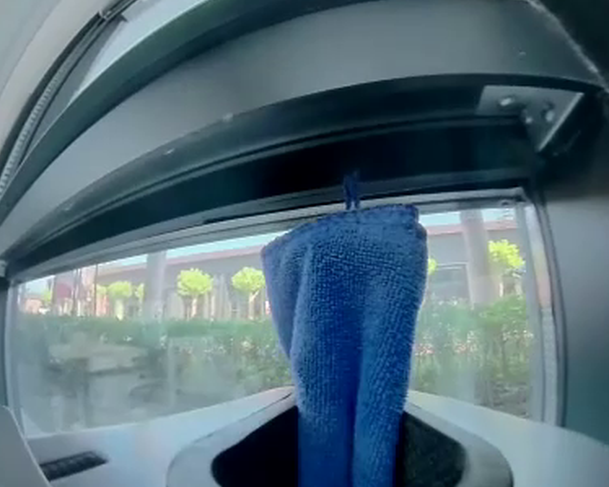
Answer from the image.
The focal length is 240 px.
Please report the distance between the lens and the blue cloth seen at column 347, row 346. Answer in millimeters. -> roughly 72 millimeters
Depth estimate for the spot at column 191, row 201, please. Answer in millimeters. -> roughly 158 millimeters
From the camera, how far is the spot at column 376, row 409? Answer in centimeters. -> roughly 6.1 centimeters
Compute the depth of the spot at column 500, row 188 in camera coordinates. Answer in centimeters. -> roughly 11.5 centimeters
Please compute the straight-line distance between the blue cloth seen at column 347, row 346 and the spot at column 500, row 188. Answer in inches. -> roughly 5.0 inches
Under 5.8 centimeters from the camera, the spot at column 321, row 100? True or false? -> false
